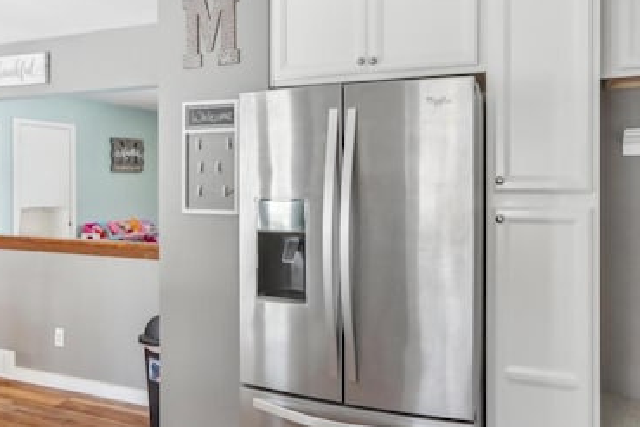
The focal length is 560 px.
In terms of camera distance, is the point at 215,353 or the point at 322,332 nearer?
the point at 322,332

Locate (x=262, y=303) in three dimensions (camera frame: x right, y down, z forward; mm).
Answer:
(-214, 338, 2166)

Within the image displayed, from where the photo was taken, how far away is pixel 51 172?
6.75m

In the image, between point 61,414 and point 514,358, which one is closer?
point 514,358

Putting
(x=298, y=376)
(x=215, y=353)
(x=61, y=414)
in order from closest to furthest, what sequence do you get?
(x=298, y=376), (x=215, y=353), (x=61, y=414)

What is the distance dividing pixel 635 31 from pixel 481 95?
0.63 m

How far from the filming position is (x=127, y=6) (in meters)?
3.26

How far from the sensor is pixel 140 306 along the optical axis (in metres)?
3.88

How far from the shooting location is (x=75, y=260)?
414 centimetres

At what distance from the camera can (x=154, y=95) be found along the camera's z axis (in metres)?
6.73

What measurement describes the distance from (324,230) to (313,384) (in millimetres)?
574

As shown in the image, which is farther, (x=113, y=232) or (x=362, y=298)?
(x=113, y=232)

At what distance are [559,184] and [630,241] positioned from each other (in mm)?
665

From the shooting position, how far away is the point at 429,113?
6.04ft

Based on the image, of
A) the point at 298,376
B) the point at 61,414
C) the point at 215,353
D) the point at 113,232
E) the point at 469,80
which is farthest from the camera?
the point at 113,232

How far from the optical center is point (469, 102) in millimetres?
1786

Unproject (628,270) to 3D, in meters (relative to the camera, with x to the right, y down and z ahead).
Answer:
(1.30, 0.24, 2.25)

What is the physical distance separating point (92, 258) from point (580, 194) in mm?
3354

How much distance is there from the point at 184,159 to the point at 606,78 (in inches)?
72.5

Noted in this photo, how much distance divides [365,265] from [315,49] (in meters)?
0.91

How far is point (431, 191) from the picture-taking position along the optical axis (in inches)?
73.3

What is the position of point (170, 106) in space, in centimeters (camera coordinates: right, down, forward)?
(-70, -51, 266)

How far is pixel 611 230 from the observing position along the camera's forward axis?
2267mm
